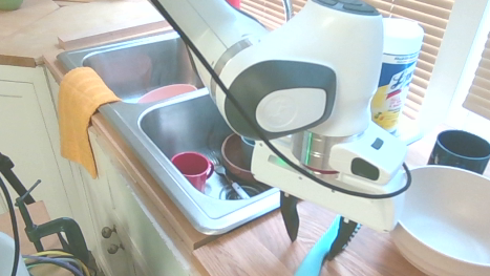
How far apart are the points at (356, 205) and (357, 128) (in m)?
0.102
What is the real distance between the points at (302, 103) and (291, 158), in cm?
14.7
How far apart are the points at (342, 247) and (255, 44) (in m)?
0.302
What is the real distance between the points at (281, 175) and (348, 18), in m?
0.230
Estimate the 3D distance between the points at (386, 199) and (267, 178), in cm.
16.4
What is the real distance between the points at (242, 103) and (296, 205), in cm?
24.9
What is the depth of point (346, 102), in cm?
41.5
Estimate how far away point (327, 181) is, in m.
0.503
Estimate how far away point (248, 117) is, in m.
0.383
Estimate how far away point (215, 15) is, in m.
0.448
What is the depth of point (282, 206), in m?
0.582
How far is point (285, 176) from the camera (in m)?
0.540
